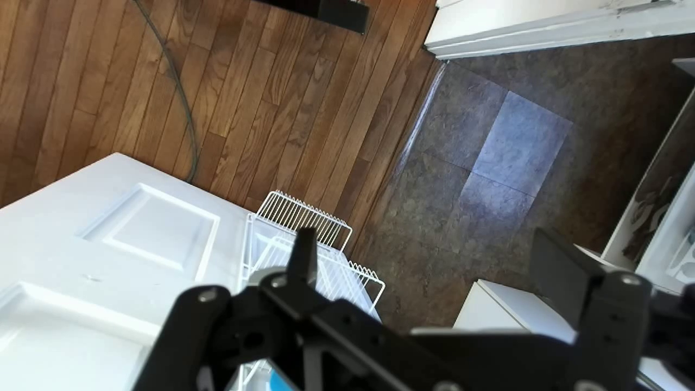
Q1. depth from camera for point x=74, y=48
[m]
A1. I'd say 1.095 m.

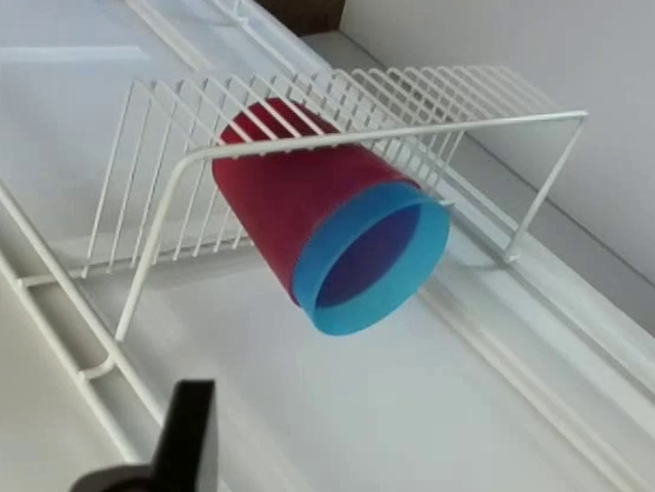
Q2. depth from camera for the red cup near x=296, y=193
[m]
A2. I'd say 0.374 m.

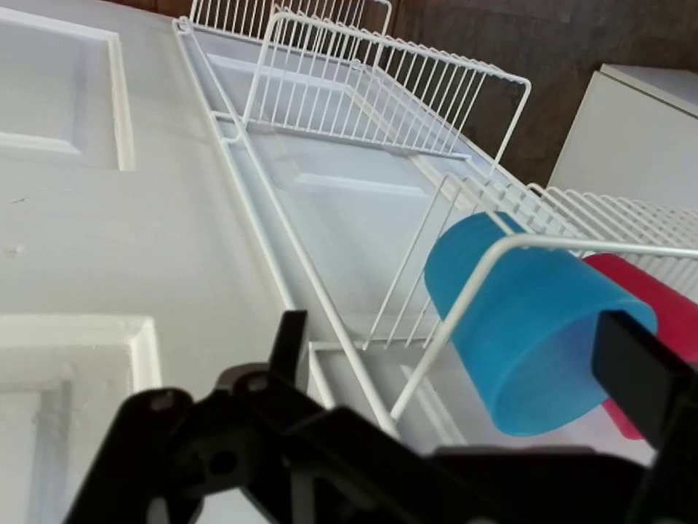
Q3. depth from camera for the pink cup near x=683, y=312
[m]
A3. I'd say 0.255 m.

